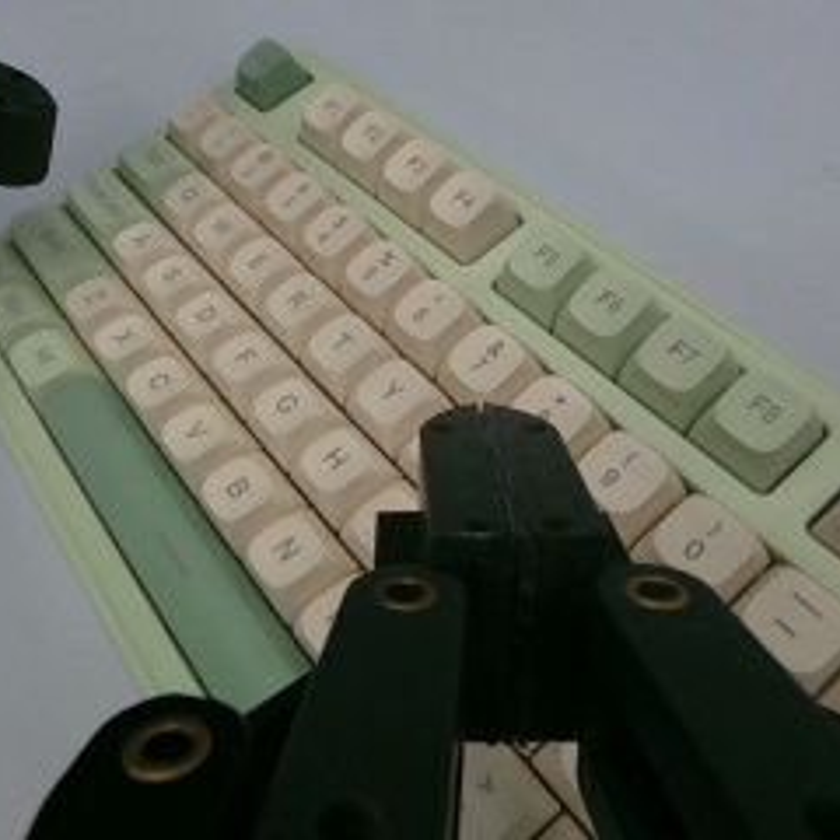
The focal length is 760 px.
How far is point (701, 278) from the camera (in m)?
0.209
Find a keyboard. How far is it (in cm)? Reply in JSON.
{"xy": [295, 281], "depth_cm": 18.7}
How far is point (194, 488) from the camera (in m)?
0.163
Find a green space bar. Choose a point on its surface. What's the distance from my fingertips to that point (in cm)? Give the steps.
Where the fingertips would meet: pixel (475, 464), depth ≈ 11.2 cm
Green space bar: pixel (243, 656), depth ≈ 14.1 cm
Ahead = object depth - fingertip depth = 14.1 - 11.2 = 2.9 cm
Right of the fingertips ≈ -4.1 cm
Down from the fingertips ≈ 3.7 cm
Total distance = √(ahead² + right² + down²) = √(2.9² + (-4.1)² + 3.7²) = 6.2 cm
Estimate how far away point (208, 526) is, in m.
0.160
